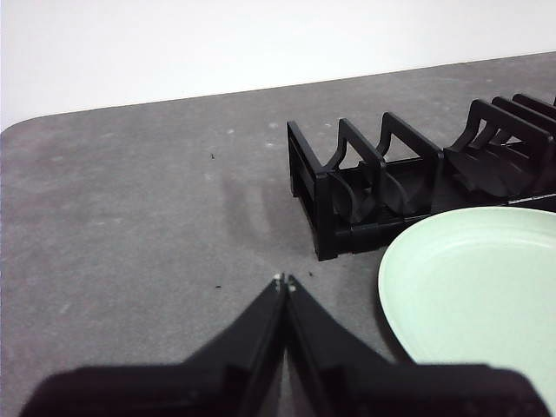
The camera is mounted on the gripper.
Operator: On which side, left or right, of the fingers is the plate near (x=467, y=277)?
Robot: right
Operator: How far ahead, along the approach direction, is the plate from the gripper fingers in cm?
Robot: 15.7 centimetres
